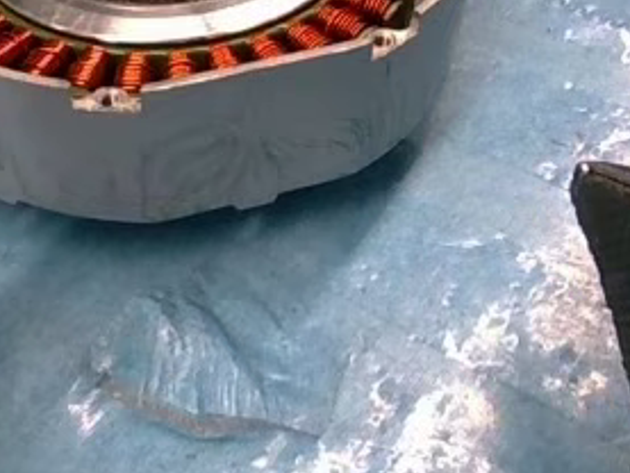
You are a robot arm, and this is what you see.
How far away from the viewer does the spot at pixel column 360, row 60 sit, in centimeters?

The camera is 11.0 cm from the spot at pixel column 360, row 60.

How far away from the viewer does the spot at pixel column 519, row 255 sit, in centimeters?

The camera is 13.2 cm from the spot at pixel column 519, row 255.

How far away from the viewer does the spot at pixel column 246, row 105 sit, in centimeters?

The camera is 10.8 cm from the spot at pixel column 246, row 105.

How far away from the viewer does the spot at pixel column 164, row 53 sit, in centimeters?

The camera is 11.8 cm from the spot at pixel column 164, row 53.

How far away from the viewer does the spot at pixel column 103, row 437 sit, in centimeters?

The camera is 11.1 cm from the spot at pixel column 103, row 437.

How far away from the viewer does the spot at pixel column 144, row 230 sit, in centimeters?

The camera is 13.0 cm from the spot at pixel column 144, row 230.

